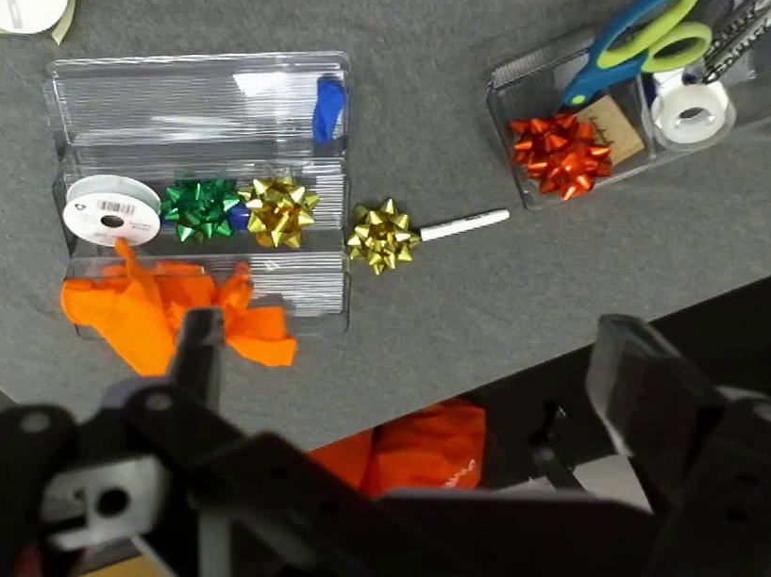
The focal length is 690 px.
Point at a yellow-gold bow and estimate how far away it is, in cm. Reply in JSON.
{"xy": [278, 210], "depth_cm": 58.9}
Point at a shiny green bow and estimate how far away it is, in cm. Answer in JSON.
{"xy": [199, 208], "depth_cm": 58.5}
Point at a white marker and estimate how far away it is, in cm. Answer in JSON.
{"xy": [464, 223], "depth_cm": 68.3}
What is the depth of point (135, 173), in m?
0.62
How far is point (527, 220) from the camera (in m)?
0.69
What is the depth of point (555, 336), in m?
0.79
